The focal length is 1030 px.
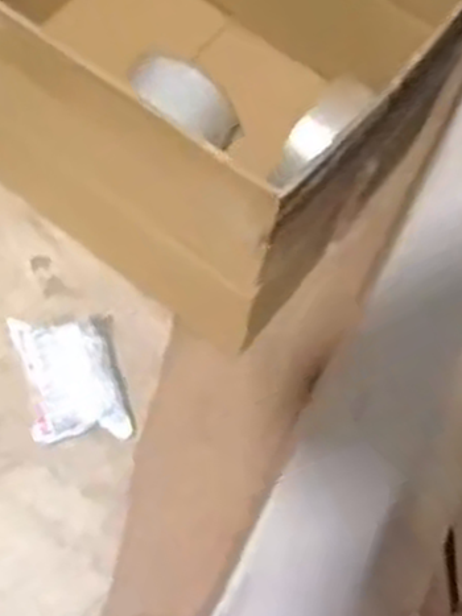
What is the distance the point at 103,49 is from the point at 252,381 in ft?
1.023

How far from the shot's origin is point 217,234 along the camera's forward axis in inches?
30.65

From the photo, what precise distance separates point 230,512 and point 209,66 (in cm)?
36.3

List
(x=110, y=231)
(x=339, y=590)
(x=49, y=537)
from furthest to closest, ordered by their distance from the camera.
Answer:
(x=110, y=231)
(x=49, y=537)
(x=339, y=590)

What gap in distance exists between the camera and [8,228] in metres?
0.789

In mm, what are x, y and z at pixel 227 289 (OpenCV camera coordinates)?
(-3, -13, 772)

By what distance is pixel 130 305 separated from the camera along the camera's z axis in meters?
0.774

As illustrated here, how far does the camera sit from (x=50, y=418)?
713 millimetres

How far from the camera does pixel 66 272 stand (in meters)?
0.783

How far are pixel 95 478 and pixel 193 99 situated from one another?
0.942 feet

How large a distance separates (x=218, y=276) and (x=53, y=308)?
0.127 m

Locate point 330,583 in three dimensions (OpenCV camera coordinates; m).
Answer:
(0.034, 0.096, 0.355)

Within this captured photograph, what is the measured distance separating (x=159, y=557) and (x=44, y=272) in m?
0.233

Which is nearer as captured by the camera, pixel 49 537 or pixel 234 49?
pixel 49 537

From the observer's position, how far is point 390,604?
687 millimetres

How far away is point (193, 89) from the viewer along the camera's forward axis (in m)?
0.769

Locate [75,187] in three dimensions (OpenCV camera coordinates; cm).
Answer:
(-12.2, -9.3, 79.9)

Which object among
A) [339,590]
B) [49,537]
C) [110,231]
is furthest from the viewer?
[110,231]

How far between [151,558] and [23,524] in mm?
93

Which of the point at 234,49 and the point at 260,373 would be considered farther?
the point at 234,49

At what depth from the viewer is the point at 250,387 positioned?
73.4 cm

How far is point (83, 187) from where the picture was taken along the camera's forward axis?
0.800 meters

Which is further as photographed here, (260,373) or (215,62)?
(215,62)
